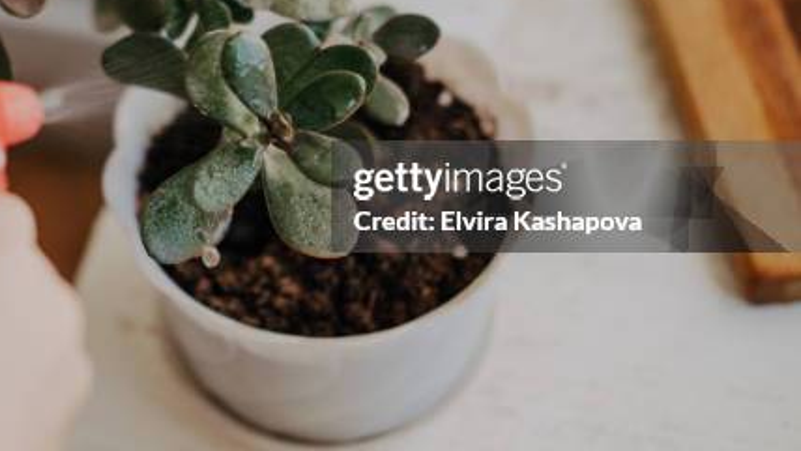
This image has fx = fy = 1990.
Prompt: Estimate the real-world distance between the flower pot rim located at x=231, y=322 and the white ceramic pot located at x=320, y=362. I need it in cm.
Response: 3.2cm

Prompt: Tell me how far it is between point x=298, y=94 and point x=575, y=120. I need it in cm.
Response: 21.6cm

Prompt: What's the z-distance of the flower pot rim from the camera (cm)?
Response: 63.7cm

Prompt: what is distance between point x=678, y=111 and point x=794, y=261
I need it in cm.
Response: 9.7cm

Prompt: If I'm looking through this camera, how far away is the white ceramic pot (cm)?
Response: 64.1cm

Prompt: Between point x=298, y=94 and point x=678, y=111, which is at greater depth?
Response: point x=678, y=111

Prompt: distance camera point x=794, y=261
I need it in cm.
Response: 69.4cm

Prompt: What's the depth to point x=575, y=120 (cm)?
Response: 77.9cm

